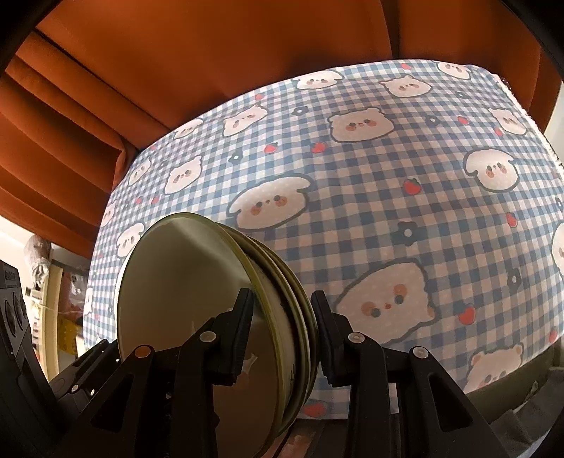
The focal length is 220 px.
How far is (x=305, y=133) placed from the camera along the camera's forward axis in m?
0.310

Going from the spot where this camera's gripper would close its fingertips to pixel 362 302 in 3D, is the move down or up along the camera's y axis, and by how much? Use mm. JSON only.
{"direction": "down", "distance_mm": 24}

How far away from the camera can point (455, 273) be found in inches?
6.75

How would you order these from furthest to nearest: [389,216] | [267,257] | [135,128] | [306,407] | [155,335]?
1. [135,128]
2. [389,216]
3. [306,407]
4. [155,335]
5. [267,257]

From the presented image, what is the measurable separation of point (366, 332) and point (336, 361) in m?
0.144

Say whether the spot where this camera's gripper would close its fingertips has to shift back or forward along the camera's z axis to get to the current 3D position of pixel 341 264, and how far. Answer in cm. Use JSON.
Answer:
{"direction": "forward", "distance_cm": 9.2}

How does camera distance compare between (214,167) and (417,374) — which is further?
(214,167)

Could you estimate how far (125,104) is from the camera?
357 mm

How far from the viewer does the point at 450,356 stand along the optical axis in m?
0.144

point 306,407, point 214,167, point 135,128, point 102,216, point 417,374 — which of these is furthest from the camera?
point 102,216

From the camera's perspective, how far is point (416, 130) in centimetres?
24.4

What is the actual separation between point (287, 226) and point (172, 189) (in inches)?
10.50

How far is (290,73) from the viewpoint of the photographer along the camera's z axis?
0.379 metres

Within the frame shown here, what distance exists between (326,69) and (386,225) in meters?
0.377

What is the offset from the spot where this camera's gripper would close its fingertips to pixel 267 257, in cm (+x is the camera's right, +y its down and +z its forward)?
(-0.7, -2.9, -3.3)

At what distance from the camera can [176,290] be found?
0.131 meters

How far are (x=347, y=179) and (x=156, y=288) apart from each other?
0.238 metres

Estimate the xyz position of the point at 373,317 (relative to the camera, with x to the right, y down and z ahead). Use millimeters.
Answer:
(91, 75, 190)

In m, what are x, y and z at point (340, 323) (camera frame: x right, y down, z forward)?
(0.026, 0.036, 0.086)

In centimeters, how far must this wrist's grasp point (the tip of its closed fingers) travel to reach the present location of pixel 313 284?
10.1

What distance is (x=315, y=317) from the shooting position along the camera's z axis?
95 mm

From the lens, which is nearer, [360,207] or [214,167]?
[360,207]

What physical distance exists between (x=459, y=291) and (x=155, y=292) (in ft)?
0.892

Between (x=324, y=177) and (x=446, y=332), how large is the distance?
0.769 feet

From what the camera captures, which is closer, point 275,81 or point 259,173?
point 259,173

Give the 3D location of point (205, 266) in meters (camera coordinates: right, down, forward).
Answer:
(-0.045, 0.015, 0.125)

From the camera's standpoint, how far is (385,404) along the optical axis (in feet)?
0.141
